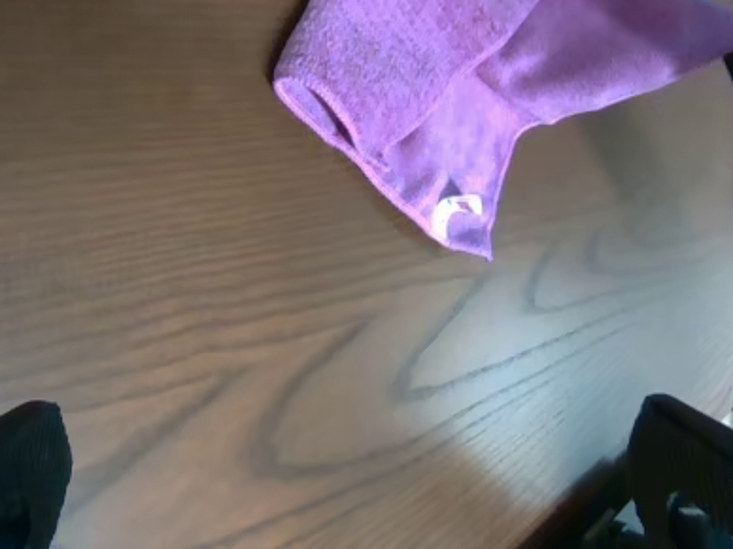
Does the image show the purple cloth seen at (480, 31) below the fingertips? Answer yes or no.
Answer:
no
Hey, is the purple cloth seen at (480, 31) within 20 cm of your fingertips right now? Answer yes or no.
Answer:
no
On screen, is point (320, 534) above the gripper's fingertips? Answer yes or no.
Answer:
no
